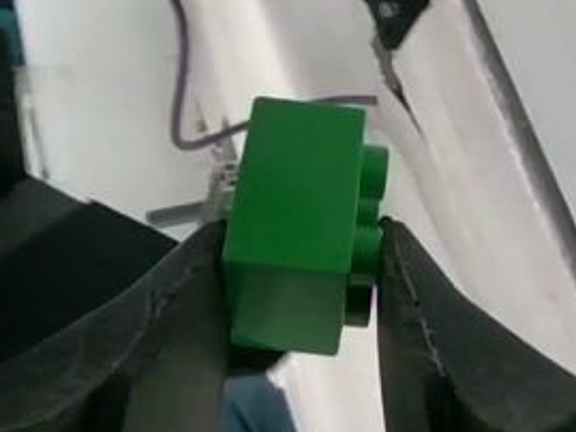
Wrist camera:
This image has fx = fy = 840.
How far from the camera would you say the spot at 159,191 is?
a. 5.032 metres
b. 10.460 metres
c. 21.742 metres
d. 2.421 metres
d
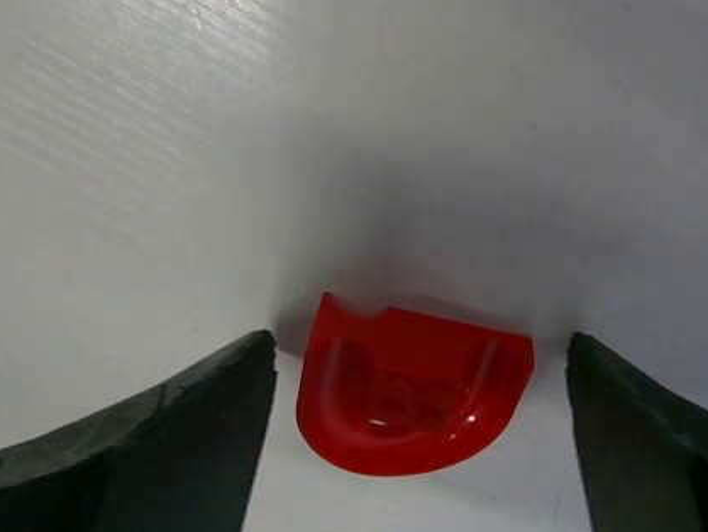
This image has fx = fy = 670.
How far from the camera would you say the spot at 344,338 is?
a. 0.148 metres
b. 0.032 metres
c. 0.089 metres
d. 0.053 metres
a
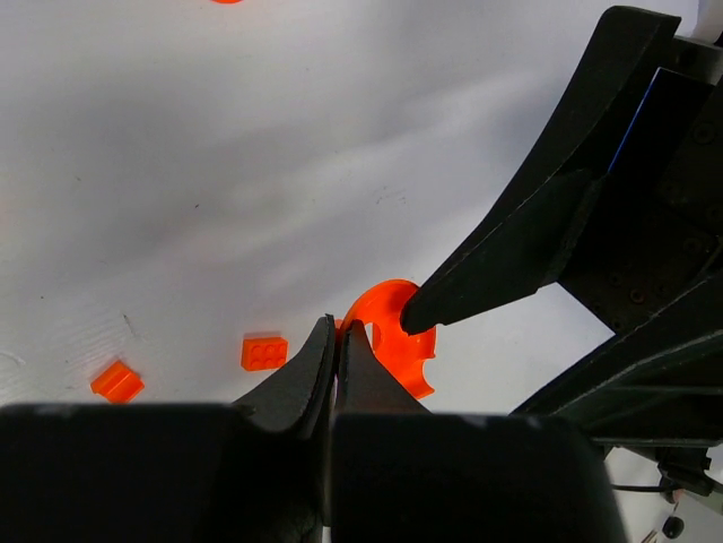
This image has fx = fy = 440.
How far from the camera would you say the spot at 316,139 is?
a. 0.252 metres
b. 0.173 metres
a
